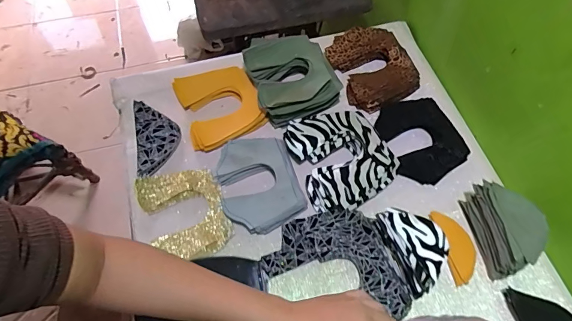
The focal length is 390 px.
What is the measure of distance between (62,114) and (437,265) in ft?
5.164

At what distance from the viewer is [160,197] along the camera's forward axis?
2.064 ft

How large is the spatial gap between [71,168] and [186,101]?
782 millimetres

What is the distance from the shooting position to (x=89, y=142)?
1.508m

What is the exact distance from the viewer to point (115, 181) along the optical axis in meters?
1.474

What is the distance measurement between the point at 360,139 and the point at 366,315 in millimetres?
341

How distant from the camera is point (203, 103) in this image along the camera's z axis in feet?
2.398

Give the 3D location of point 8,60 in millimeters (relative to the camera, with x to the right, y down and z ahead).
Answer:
(-1220, -441, 1707)

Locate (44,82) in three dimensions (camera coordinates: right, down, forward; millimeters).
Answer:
(-1015, -328, 1631)

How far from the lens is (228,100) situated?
2.407 feet

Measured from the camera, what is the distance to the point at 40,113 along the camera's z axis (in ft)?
5.138

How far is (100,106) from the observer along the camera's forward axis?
5.256 feet

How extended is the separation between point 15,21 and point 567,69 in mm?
2190

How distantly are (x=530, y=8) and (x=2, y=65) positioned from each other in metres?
1.957

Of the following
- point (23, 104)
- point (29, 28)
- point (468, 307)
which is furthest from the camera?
point (29, 28)

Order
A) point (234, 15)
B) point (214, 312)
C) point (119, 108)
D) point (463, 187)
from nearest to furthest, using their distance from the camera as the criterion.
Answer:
point (214, 312)
point (463, 187)
point (119, 108)
point (234, 15)

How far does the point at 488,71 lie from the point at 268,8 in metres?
0.473

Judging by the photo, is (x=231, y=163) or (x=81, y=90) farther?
(x=81, y=90)

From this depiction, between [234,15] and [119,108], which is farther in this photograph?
[234,15]

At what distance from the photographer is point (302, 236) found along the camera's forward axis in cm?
58.5

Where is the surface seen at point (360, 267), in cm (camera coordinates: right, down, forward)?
(10.6, 15.4, 55.8)

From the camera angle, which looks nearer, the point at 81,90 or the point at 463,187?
the point at 463,187

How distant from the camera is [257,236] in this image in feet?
2.013
